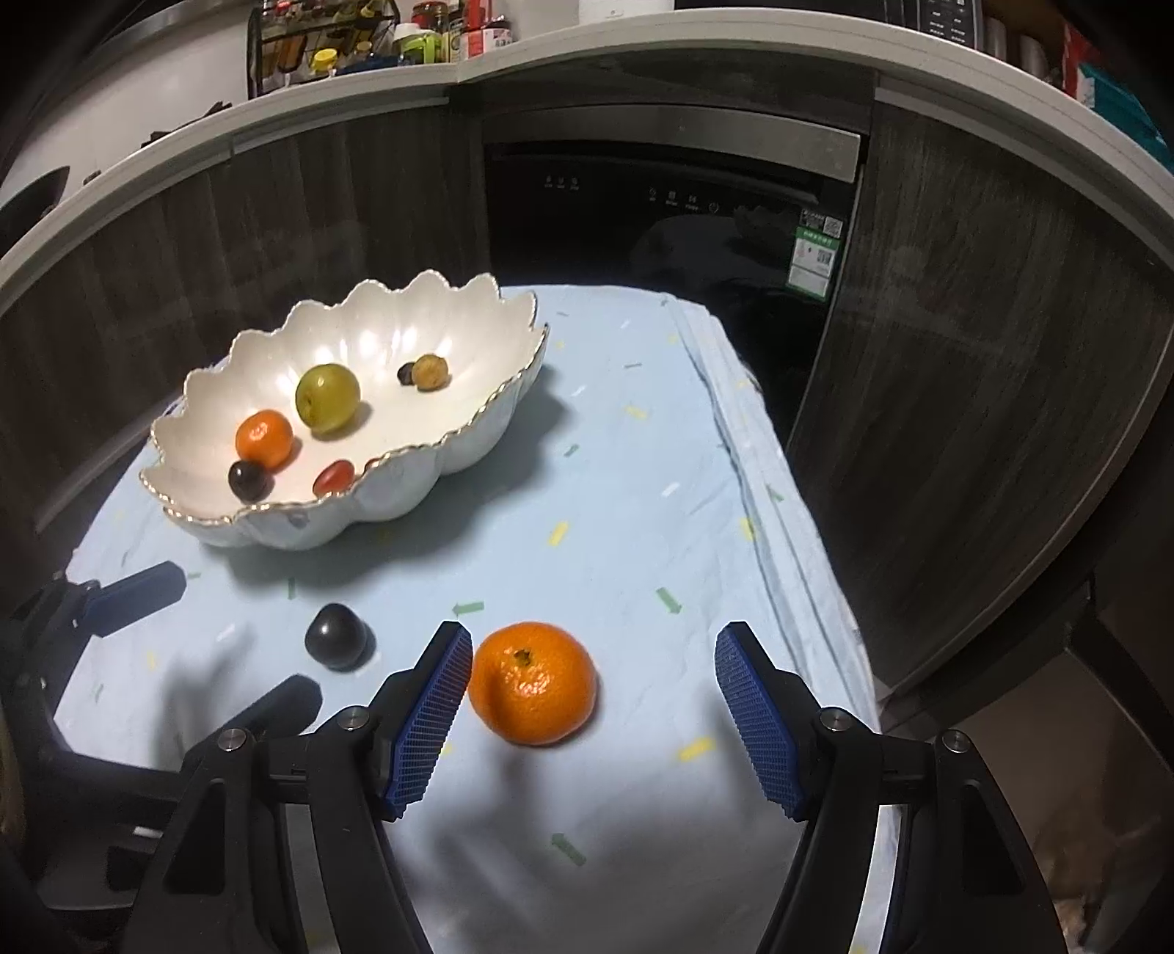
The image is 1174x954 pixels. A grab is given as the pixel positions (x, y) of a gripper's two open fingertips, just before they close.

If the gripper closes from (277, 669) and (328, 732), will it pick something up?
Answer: No

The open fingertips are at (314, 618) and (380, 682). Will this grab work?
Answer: Yes

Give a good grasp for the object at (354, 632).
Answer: [[309, 610], [392, 690]]

